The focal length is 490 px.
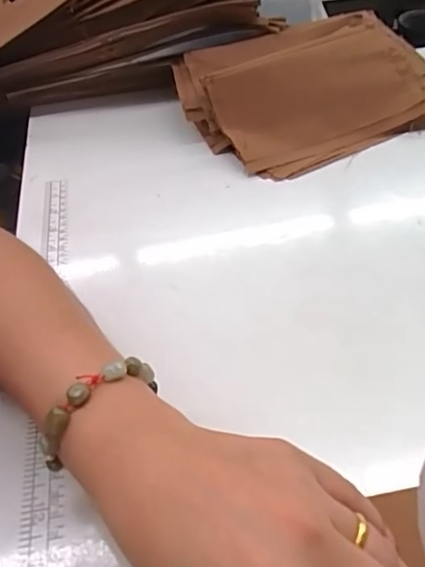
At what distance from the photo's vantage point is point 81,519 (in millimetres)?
275

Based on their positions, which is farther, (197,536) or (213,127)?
(213,127)

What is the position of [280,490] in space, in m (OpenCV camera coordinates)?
(0.027, 0.082, 0.222)

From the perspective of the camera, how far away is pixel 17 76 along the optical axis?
52.0cm

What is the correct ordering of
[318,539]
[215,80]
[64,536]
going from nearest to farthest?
[318,539]
[64,536]
[215,80]

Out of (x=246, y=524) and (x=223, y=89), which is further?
(x=223, y=89)

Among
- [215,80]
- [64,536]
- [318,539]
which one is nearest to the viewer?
[318,539]

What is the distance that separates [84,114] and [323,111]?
0.885 ft

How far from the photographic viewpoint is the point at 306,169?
0.472 meters

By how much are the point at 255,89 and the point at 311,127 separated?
68 millimetres

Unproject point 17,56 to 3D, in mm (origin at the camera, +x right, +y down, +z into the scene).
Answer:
(-224, -262, 518)

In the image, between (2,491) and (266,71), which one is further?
(266,71)

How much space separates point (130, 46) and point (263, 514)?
1.583 ft

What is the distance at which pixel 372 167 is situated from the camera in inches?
19.30

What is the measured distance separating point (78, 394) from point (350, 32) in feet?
1.541

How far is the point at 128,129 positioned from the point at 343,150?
23.0cm

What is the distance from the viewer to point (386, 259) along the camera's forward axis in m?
0.521

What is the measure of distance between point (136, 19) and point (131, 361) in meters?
0.401

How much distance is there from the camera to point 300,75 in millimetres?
488

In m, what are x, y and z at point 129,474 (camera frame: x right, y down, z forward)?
(-0.038, 0.081, 0.229)

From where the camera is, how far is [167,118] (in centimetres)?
53.7

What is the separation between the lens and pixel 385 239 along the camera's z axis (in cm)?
50.9

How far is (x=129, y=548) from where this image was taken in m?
0.224
